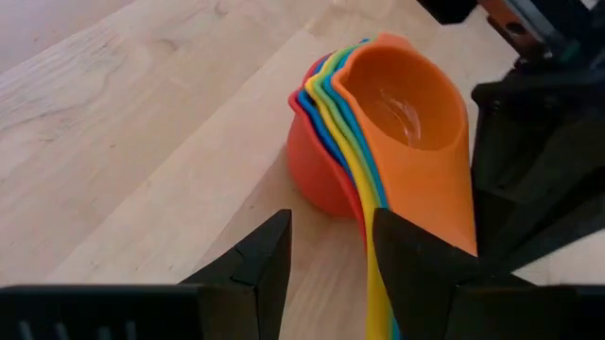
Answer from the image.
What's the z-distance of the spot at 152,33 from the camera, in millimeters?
194 millimeters.

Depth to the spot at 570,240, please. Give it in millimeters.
109 millimeters.

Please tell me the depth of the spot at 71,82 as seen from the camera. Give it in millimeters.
164 millimeters.

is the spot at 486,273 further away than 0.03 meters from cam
Yes.

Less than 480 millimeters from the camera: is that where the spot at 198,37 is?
Yes.

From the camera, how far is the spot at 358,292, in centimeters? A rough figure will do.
16 centimeters.

